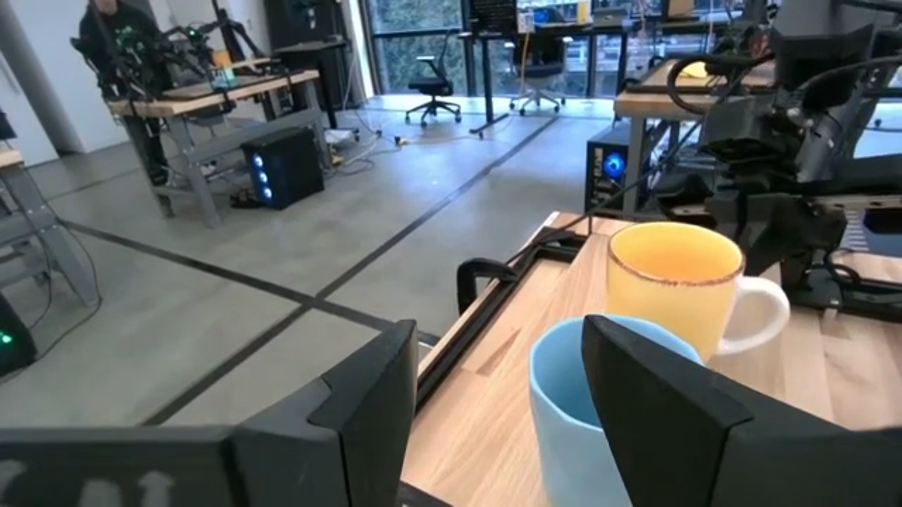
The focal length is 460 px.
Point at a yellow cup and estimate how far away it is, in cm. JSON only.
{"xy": [678, 283], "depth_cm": 28.1}
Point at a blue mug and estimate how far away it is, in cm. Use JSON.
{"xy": [581, 476], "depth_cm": 22.3}
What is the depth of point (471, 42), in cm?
498.5
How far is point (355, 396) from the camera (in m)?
0.067
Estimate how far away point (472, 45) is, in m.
5.047
